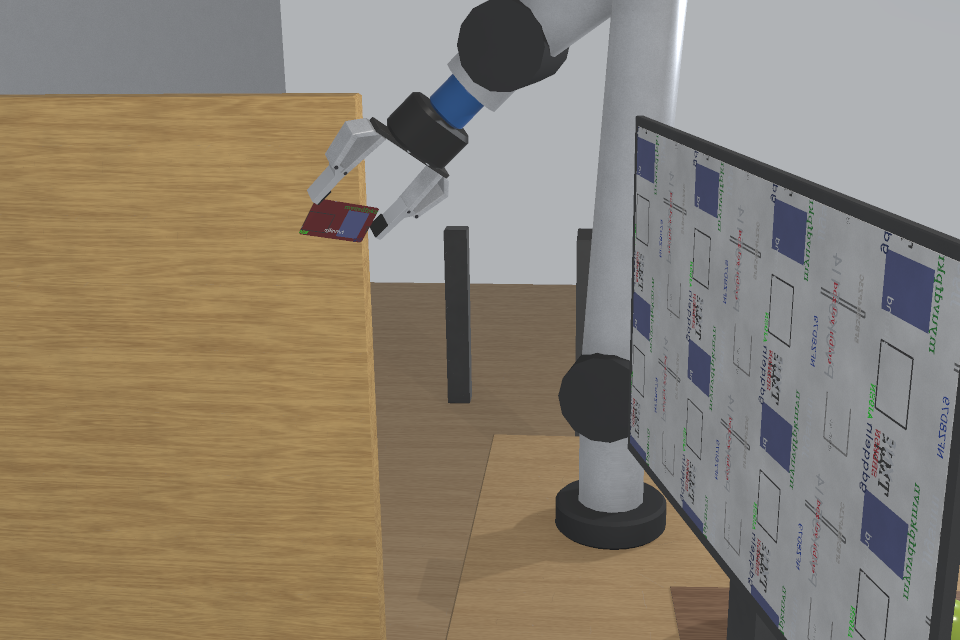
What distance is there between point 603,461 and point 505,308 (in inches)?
158.12

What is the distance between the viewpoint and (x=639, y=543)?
4.335 ft

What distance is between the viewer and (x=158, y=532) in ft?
6.584

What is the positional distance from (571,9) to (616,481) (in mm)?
521

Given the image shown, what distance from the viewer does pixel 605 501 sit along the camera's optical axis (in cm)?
133.1

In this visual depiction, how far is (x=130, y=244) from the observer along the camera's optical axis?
1855 mm

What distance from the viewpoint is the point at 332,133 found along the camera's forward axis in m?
1.768

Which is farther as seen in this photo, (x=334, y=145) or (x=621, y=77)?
(x=334, y=145)

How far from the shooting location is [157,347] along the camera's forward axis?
190.3cm

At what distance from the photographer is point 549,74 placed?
52.04 inches

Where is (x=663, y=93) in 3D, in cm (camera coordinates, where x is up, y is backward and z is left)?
(23.1, -118.9, -18.7)

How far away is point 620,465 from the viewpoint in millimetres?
1317

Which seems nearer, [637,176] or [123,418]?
[637,176]

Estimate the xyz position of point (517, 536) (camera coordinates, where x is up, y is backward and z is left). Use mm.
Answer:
(-252, -1356, -44)

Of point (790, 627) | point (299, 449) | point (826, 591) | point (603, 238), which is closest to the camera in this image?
point (826, 591)

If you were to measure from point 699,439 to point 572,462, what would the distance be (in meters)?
0.541

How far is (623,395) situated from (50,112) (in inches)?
41.68
